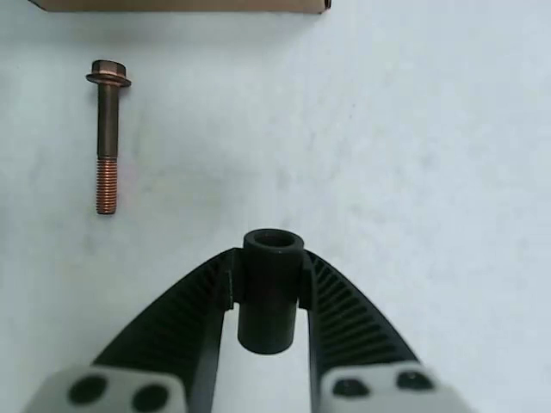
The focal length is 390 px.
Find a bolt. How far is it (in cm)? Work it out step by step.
Position in the image: (108, 73)
Edges: (106, 60), (117, 191)
Size in pixels = sqrt((117 - 106)^2 + (191 - 60)^2) = 131 px
True size ≈ 6.5 cm
Distance = focal length * true size / size in pixels = 390 * 6.5 / 131 = 19.4 cm
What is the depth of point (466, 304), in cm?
18.2
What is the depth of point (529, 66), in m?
0.177
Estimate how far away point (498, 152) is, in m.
0.179
